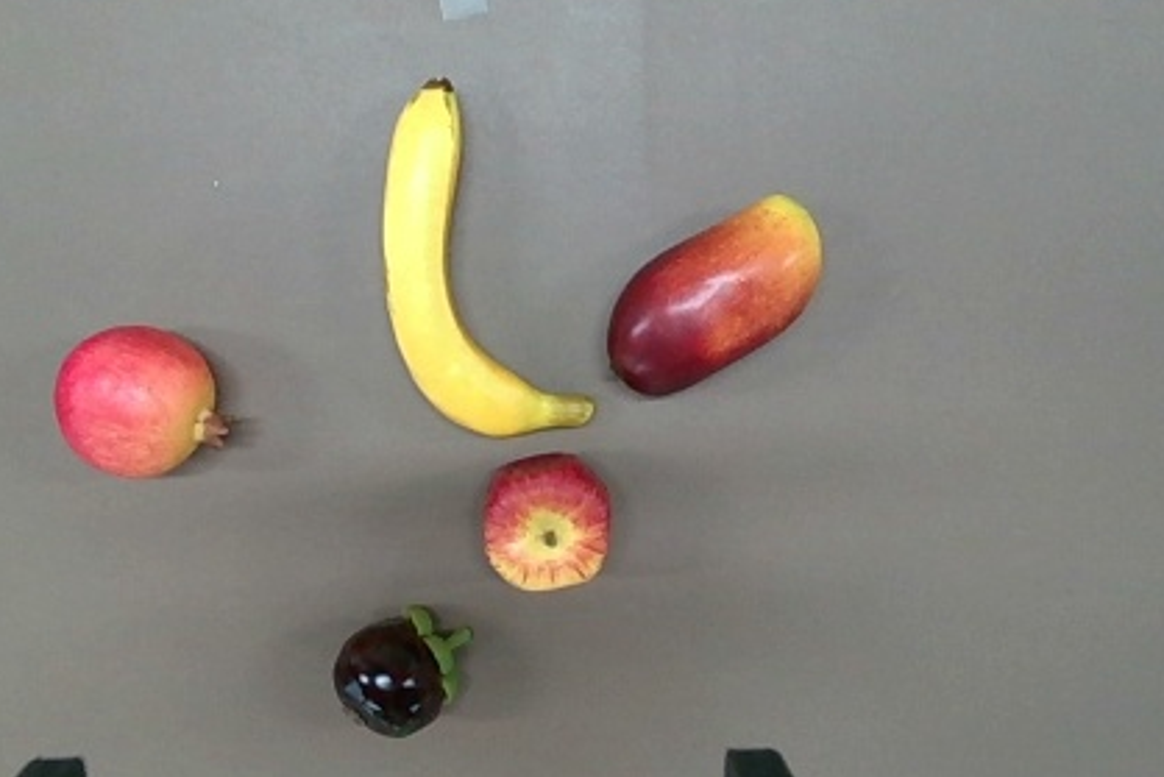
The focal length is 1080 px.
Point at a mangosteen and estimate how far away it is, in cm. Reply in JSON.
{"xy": [396, 669], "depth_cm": 54.7}
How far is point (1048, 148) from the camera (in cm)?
54.7
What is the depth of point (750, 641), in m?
0.59
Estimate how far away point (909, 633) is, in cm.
58.8
